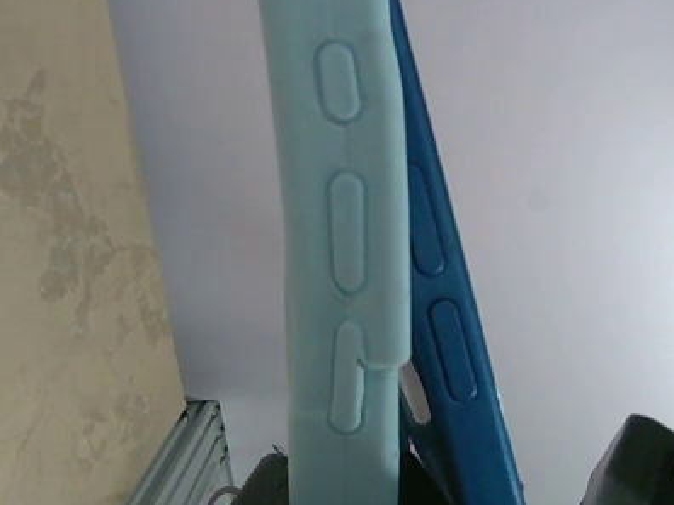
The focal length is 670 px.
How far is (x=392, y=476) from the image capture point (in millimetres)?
71

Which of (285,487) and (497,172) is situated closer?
(285,487)

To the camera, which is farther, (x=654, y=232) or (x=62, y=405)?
(x=654, y=232)

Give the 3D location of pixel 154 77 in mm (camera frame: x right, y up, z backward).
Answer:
(-197, 188, -711)

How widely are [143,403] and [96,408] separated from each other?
0.09m

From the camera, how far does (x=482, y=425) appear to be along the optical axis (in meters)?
0.09

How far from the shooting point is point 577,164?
2.312 ft

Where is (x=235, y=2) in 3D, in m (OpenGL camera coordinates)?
(-0.106, 0.261, -0.691)

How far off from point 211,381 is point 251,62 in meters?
0.38

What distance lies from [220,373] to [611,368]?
0.46 metres

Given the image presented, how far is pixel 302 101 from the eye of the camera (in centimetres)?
6.2

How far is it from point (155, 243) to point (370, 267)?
72.3 centimetres

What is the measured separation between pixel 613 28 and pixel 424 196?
0.68 meters

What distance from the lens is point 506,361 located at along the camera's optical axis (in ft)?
2.53

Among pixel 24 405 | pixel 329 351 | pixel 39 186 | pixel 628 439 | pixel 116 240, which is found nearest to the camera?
pixel 329 351

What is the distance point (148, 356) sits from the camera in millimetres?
642

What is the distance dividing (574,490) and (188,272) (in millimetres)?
530

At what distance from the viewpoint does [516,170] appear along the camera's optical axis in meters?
0.71

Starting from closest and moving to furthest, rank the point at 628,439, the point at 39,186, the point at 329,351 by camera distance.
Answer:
the point at 329,351
the point at 628,439
the point at 39,186

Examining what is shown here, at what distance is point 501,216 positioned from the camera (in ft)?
2.38

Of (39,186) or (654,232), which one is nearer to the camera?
(39,186)

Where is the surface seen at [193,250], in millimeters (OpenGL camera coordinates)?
(-164, 2, -759)

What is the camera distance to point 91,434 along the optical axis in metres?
0.51
